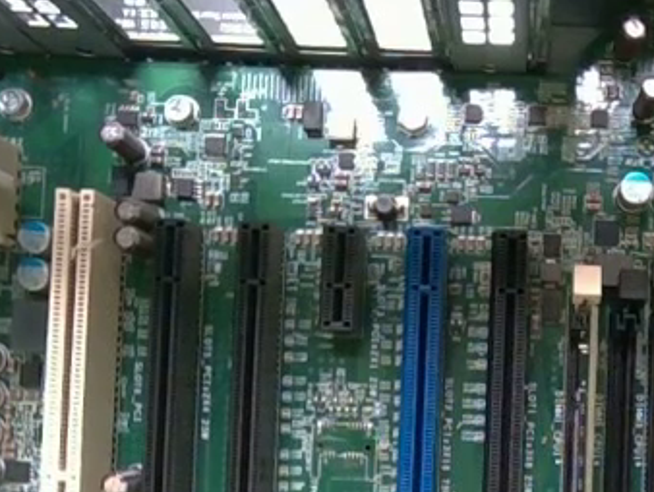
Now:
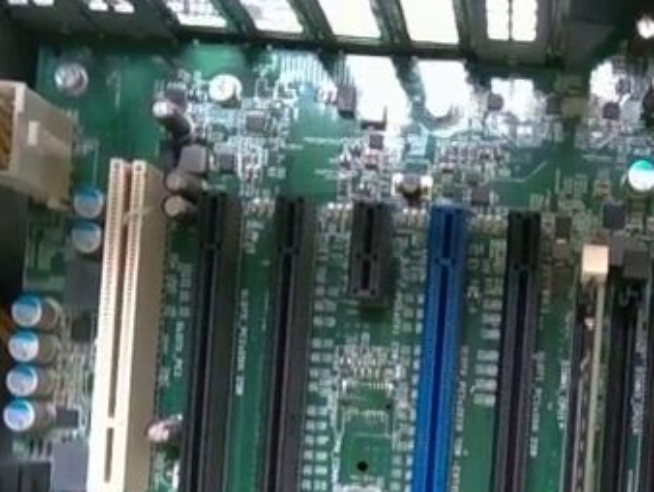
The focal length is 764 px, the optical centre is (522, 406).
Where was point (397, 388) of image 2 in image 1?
[377, 427]
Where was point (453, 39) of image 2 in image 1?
[426, 47]
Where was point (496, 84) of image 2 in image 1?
[474, 95]
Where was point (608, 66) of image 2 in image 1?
[594, 72]
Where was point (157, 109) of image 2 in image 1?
[106, 133]
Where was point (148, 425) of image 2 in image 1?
[104, 476]
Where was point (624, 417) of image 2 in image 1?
[625, 450]
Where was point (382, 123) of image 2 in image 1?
[352, 140]
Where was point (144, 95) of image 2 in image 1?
[94, 119]
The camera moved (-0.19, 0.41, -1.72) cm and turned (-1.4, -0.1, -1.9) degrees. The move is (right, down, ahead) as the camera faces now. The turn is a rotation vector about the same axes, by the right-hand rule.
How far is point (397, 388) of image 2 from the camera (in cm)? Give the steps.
Match in image 1: (377, 427)
Lens distortion: small
Corrected for the turn = (377, 427) rotated by (1.4, 0.1, 1.9) degrees = (378, 404)
Shift in x = 378 - 397 = -19 px
Pixels from centre = 378 - 522 = -144 px
Depth = (focal length * move right - pixels from centre * move ahead) / shift = (764 * (-0.19) - (-144) * (-1.72)) / (-19) = (-145.16 - 247.68) / (-19) = -392.84 / (-19) = 20.7 cm
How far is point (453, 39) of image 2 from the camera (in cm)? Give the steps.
Match in image 1: (426, 47)
Lens distortion: small
Corrected for the turn = (426, 47) rotated by (1.4, 0.1, 1.9) degrees = (439, 21)
Shift in y = 21 - 39 = -18 px
Pixels from centre = 21 - 406 = -385 px
Depth = (focal length * move down - pixels from centre * move ahead) / shift = (764 * 0.41 - (-385) * (-1.72)) / (-18) = (313.24 - 662.2) / (-18) = -348.96 / (-18) = 19.4 cm
